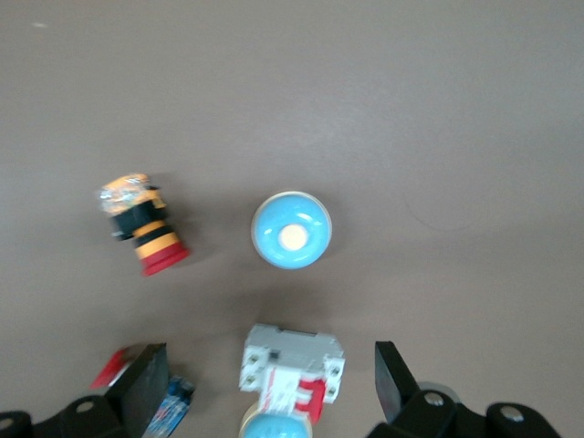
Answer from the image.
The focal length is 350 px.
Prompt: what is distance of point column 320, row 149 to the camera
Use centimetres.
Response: 29.1 centimetres

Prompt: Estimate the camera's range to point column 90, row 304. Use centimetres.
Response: 30.1 centimetres

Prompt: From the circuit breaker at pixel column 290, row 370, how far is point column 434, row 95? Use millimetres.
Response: 242 millimetres

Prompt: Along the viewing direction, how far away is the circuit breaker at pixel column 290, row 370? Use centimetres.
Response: 24.8 centimetres

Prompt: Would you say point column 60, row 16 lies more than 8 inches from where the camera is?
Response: yes

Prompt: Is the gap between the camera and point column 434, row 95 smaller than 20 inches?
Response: yes

